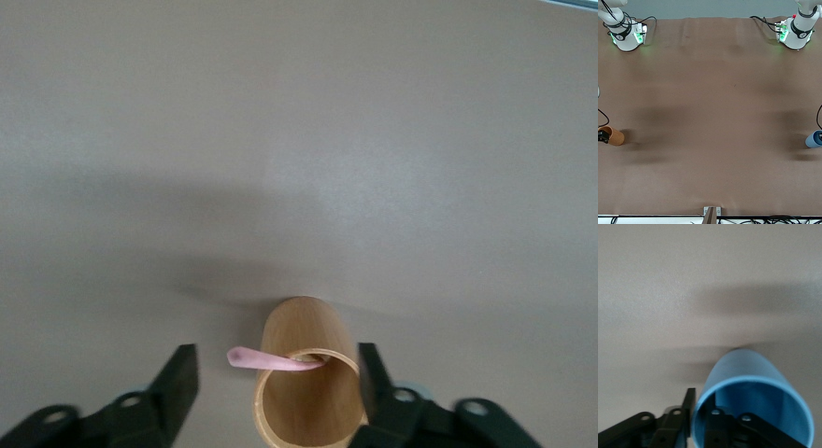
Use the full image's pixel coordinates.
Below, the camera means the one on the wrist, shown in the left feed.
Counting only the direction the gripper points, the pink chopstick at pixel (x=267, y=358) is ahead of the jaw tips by 5.4 cm.
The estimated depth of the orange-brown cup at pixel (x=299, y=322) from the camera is 29.3 cm.
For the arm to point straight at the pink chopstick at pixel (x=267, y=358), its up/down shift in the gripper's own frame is 2.8 cm down.
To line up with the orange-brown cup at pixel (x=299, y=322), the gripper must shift right.
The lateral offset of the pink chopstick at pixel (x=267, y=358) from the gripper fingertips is 1.0 cm to the left.
